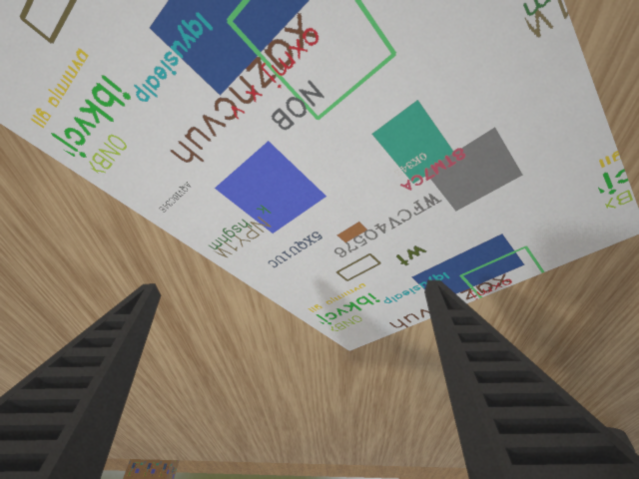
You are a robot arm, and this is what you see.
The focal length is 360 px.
How far does the camera sit from the spot at pixel x=166, y=290?
(A) 37 cm
(B) 25 cm
(B)
depth from camera for the spot at pixel x=206, y=410
(A) 18 cm
(B) 40 cm
(C) 8 cm
(D) 85 cm
(B)
The spot at pixel x=583, y=268 — depth?
(A) 22 cm
(B) 43 cm
(A)
Compare the depth of the spot at pixel x=242, y=457 and the spot at pixel x=619, y=414; which is closer to the camera?
(A) the spot at pixel x=619, y=414
(B) the spot at pixel x=242, y=457
(A)
